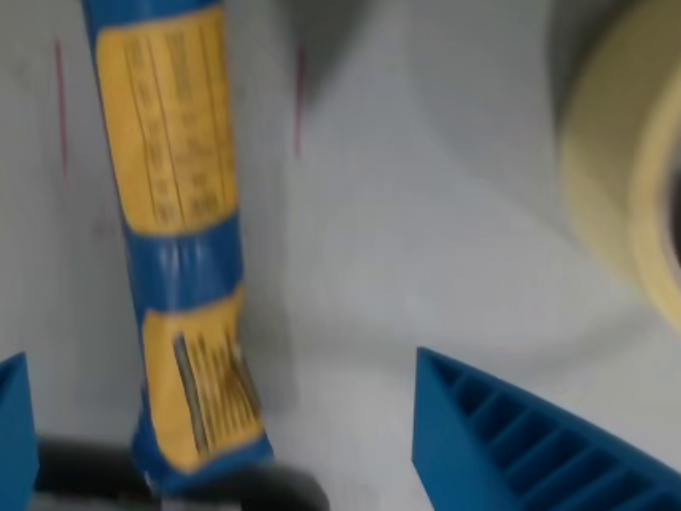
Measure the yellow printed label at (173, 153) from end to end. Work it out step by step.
Actual size ≈ 5.0 cm
Endpoints: (157, 22), (184, 233)
Apparent size = √((184 − 157)² + (233 − 22)²) = 213 px
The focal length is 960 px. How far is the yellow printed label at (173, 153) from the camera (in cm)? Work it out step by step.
Distance from the camera = focal length × actual size ÷ apparent size = 960 × 5.0 ÷ 213 = 22.5 cm
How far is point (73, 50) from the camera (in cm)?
25.8
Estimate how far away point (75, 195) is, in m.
0.273
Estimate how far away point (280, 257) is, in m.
0.282
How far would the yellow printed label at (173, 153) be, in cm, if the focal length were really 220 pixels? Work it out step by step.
Distance from the camera = focal length × actual size ÷ apparent size = 220 × 5.0 ÷ 213 = 5.2 cm
